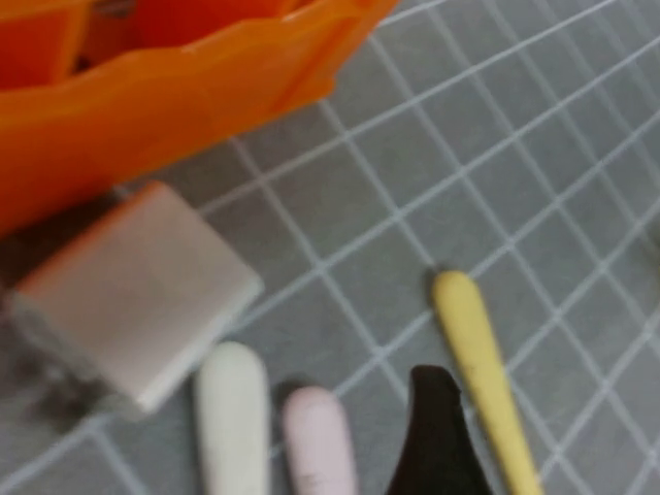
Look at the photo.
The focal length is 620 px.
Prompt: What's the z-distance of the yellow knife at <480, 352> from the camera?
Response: That's 27.8 centimeters.

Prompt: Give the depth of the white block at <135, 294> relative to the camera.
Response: The camera is 16.7 centimeters from the white block at <135, 294>.

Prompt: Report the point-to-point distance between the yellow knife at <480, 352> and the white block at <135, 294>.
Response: About 16.7 centimeters, straight-line.

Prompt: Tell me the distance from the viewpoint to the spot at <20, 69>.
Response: Somewhere near 15.0 centimeters.

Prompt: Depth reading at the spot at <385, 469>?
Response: It's 24.4 centimeters away.

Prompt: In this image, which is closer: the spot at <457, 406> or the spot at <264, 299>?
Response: The nearer one is the spot at <457, 406>.

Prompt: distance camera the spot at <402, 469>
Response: That's 7.5 centimeters.

